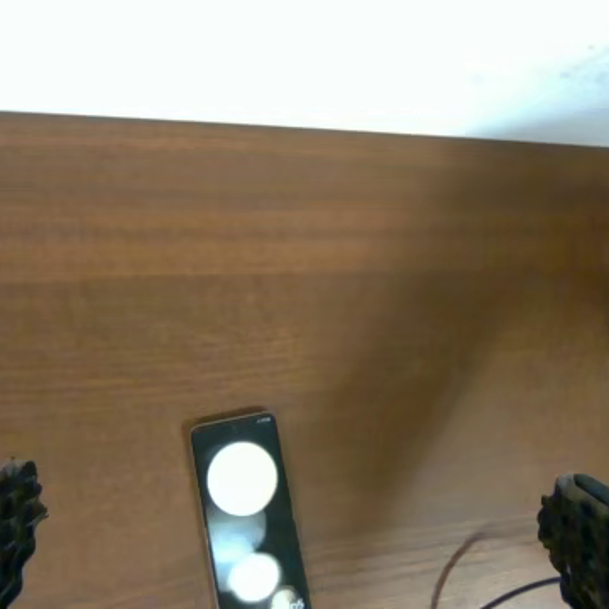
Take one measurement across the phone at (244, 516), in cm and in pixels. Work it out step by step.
Actual size: about 6.9 cm
Opposite edges: (205, 524), (292, 508)
Apparent size = sqrt((292 - 205)^2 + (524 - 508)^2) = 88 px
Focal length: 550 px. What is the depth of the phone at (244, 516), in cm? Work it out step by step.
Distance = focal length * actual size / apparent size = 550 * 6.9 / 88 = 43.1 cm
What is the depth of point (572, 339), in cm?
57.8
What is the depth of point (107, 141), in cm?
47.5
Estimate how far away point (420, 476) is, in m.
0.487
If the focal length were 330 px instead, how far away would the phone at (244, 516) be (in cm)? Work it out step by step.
Distance = focal length * actual size / apparent size = 330 * 6.9 / 88 = 25.9 cm
